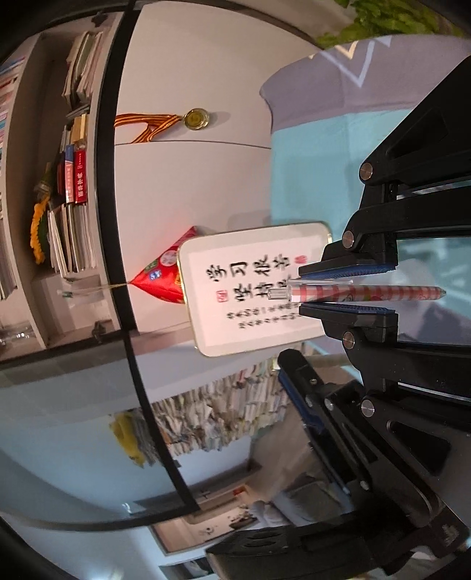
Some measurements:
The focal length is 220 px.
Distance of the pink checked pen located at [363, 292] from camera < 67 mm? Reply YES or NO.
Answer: NO
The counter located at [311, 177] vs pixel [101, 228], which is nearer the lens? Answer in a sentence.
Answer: In the depth comparison of the counter located at [311, 177] and pixel [101, 228], the closer one is the counter located at [311, 177].
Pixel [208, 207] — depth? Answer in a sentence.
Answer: In camera coordinates, pixel [208, 207] has a depth of 549 mm.
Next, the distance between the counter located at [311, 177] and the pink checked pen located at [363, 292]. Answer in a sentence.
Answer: The distance of the counter located at [311, 177] from the pink checked pen located at [363, 292] is about 299 mm.
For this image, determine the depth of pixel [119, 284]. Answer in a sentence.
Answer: Pixel [119, 284] lies at roughly 490 mm from the camera.
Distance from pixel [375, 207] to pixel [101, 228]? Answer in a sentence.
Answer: Between pixel [101, 228] and pixel [375, 207], the distance is 561 mm.
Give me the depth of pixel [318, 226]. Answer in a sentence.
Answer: From the viewpoint of this photo, pixel [318, 226] is 327 mm away.
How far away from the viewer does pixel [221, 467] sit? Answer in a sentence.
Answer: Pixel [221, 467] appears at a camera distance of 2262 mm.
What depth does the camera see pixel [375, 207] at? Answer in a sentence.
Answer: The distance between the lens and pixel [375, 207] is 61 mm.
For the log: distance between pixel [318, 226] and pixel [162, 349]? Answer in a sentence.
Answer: From pixel [318, 226] to pixel [162, 349] it is 506 mm.
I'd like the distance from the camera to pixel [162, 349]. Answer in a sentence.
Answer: Pixel [162, 349] appears at a camera distance of 581 mm.
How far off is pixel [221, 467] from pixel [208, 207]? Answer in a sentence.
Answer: Measured point to point, pixel [208, 207] and pixel [221, 467] are 3067 mm apart.
